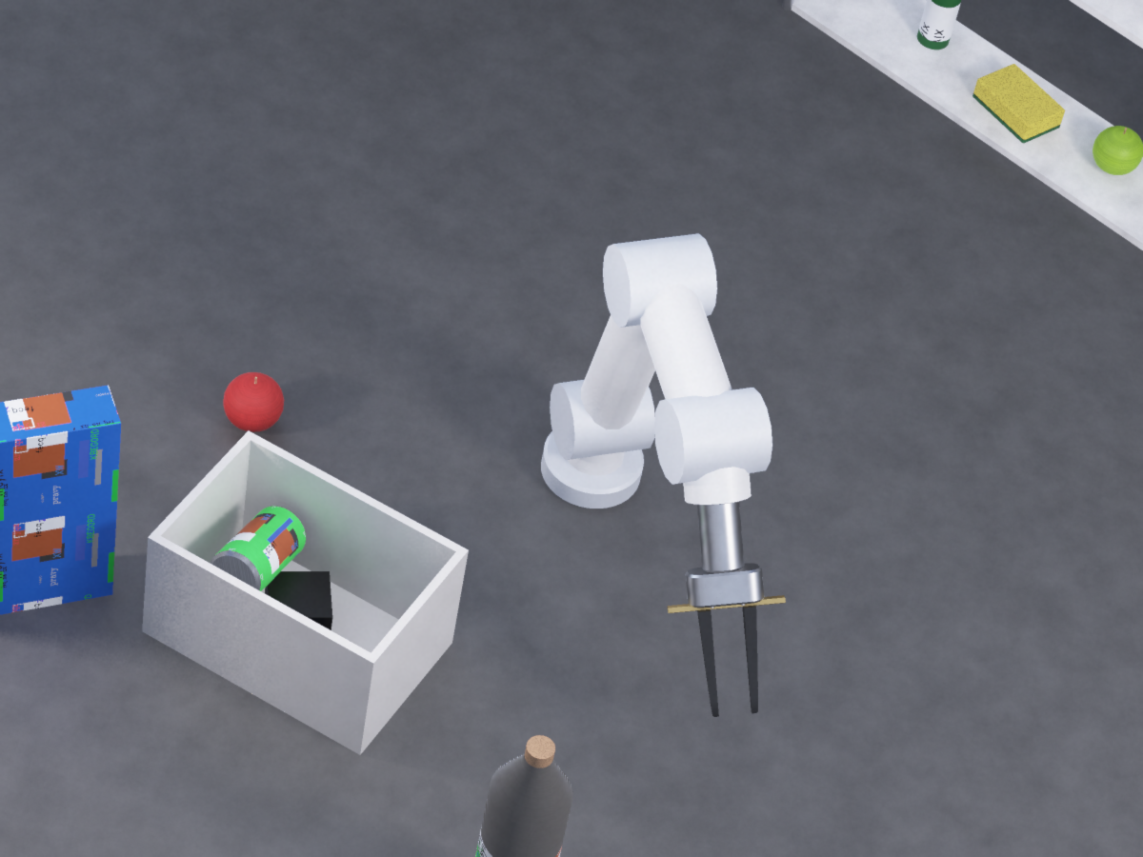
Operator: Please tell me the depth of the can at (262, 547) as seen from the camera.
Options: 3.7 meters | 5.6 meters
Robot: 3.7 meters
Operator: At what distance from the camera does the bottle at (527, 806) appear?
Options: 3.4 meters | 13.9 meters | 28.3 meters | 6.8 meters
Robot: 3.4 meters
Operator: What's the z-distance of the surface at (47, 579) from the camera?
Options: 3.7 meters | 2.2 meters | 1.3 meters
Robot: 3.7 meters
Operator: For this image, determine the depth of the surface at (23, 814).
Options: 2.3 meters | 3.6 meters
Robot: 3.6 meters
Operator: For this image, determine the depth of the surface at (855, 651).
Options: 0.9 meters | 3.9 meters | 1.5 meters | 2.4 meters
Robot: 3.9 meters
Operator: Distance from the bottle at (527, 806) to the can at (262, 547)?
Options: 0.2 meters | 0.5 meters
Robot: 0.5 meters
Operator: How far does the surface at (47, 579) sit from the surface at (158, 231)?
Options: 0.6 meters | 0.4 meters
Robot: 0.6 meters
